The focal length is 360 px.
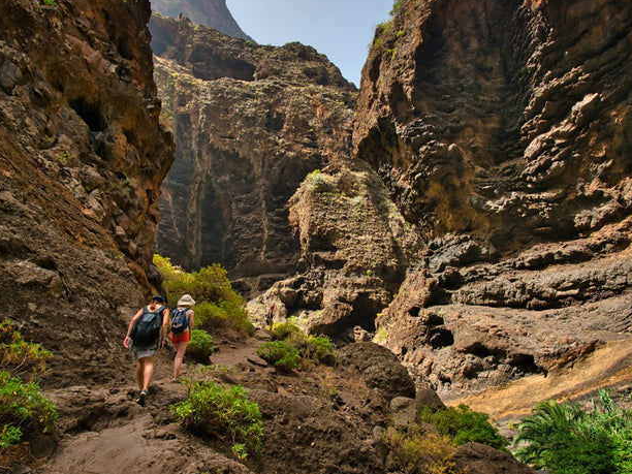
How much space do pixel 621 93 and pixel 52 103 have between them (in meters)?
17.9

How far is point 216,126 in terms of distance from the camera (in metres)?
34.1

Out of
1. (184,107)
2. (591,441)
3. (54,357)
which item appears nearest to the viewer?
(54,357)

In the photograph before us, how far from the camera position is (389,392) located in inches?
416

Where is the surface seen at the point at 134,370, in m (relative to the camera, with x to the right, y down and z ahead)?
(-2.61, 1.92, 5.18)

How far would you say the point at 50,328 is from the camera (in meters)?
4.72

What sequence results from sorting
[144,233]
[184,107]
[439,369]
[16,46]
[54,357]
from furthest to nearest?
[184,107], [439,369], [144,233], [16,46], [54,357]

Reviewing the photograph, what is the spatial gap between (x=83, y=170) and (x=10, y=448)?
6.93 meters

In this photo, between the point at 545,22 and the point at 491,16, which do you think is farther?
the point at 491,16

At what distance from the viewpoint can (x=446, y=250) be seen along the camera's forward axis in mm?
18375

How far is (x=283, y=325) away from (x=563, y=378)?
1074 centimetres

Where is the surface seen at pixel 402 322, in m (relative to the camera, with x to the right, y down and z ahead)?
(4.17, 4.14, 17.28)

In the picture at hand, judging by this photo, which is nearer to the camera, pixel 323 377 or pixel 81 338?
pixel 81 338

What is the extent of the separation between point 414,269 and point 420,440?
49.2 feet

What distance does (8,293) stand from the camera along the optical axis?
454 cm

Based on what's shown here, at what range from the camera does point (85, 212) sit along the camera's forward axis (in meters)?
7.36

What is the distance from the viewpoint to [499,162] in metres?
17.8

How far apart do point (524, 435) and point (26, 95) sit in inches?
499

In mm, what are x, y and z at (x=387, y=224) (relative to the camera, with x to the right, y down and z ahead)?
(6049, -1044, 30050)

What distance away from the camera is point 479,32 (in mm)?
19336

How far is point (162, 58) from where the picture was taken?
4685 cm

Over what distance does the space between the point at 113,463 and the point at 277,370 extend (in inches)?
283

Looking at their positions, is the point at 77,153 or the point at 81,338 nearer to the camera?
the point at 81,338
